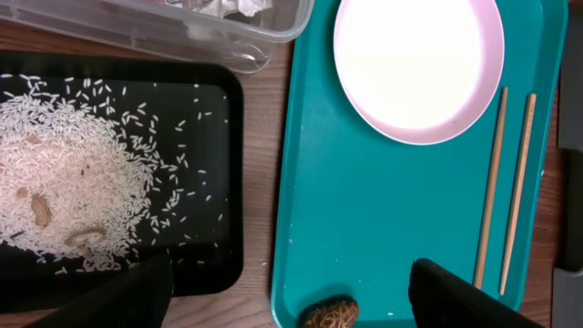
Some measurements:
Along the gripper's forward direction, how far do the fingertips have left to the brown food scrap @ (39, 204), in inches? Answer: Estimated 5.0 in.
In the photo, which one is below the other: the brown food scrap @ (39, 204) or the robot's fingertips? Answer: In the photo, the robot's fingertips are below the brown food scrap @ (39, 204).
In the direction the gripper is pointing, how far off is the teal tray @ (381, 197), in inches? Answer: Still 7.7 in.
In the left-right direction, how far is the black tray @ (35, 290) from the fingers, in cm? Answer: Best guess: 21.2 cm to the left.
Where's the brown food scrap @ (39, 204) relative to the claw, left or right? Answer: Left for the brown food scrap @ (39, 204).
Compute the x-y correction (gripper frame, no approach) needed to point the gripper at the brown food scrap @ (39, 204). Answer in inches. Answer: It's 8.1 in to the left and 2.4 in down in the gripper's frame.
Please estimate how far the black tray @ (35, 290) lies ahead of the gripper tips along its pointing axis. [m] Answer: About 0.100 m, forward only.
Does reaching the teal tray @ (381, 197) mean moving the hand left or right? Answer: Pretty sure it's right.
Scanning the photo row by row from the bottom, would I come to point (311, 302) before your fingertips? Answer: Yes.
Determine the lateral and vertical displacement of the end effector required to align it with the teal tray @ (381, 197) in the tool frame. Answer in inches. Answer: The sideways and vertical offset from the gripper's axis to the teal tray @ (381, 197) is 3.7 in to the right and 3.8 in down.
